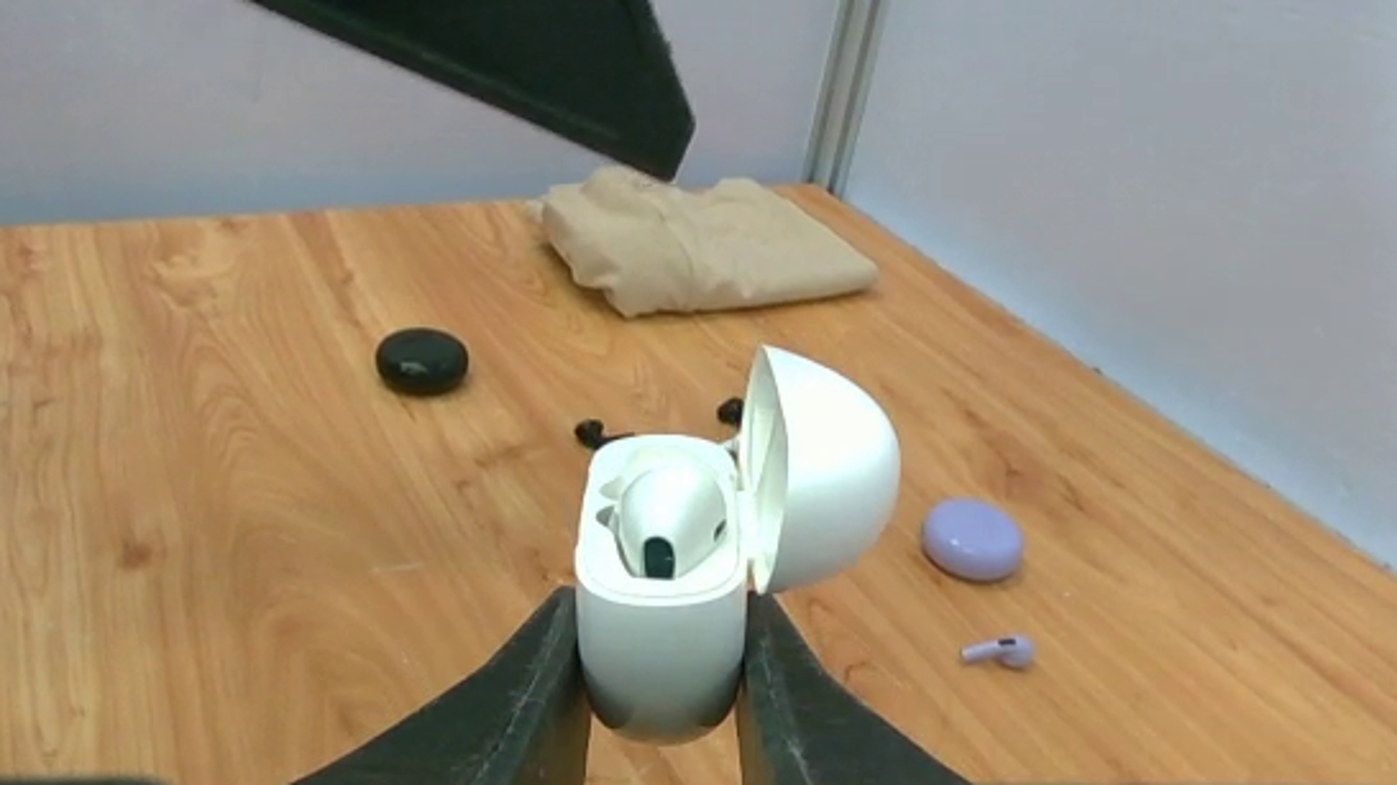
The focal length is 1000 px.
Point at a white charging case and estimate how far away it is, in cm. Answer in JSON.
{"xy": [809, 466], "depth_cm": 11.2}
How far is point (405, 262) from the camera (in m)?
0.659
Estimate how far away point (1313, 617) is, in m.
0.501
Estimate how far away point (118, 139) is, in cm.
64.4
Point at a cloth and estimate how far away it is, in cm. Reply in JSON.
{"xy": [656, 246], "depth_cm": 63.4}
